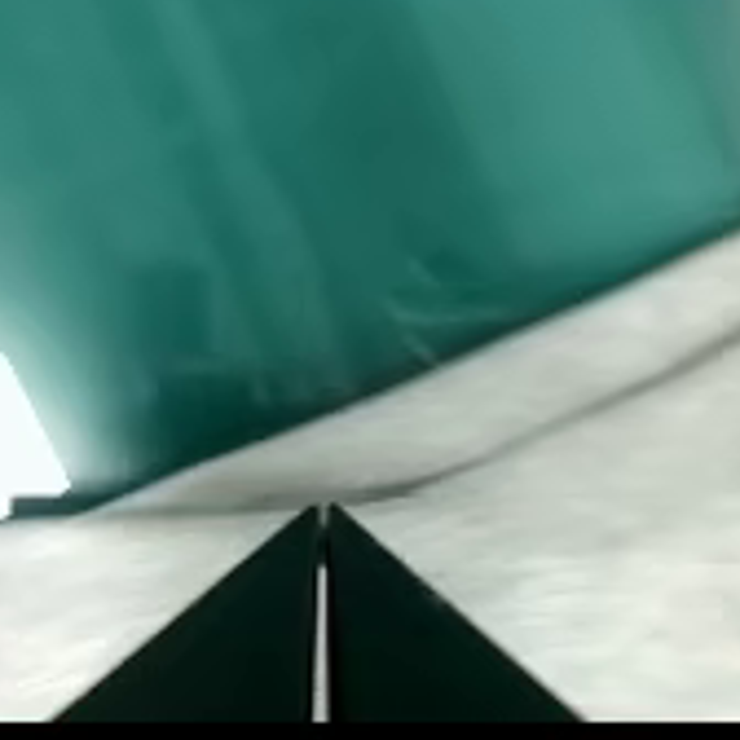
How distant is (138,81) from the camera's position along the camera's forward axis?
262 mm

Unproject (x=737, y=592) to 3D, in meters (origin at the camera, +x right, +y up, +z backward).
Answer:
(0.099, -0.060, -0.289)

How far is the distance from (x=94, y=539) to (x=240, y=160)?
0.10m

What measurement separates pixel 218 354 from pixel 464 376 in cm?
6.4

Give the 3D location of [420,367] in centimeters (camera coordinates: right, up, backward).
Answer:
(1.3, 0.1, -27.7)

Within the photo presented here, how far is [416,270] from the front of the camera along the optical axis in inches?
10.83

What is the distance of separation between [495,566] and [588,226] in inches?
3.65

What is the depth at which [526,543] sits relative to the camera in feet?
0.92

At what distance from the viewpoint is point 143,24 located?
26.0cm

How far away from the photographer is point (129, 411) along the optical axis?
0.27m

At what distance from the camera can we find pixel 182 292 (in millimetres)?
268

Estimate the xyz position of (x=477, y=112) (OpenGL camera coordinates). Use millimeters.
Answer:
(28, 67, -274)

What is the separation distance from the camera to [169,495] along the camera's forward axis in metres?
0.27

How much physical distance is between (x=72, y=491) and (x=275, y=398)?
0.187ft

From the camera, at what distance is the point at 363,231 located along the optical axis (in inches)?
10.73

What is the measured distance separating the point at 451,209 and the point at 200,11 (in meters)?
0.08

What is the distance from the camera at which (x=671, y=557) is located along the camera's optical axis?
0.937ft

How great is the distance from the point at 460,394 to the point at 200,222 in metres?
0.08
